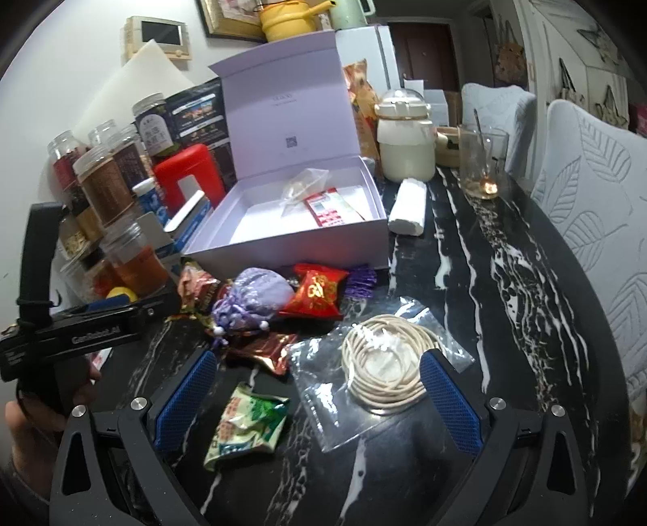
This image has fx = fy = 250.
point x=279, y=370 distance from viewpoint ... 7.1 in
estimated depth of point x=223, y=223 ... 13.6 in
dist point x=219, y=291 to point x=430, y=440 ... 8.4 in
z offset point x=219, y=291 from point x=400, y=342 ... 2.0 in
depth to point x=412, y=315 ... 7.9 in
point x=246, y=320 camera range ... 7.8 in
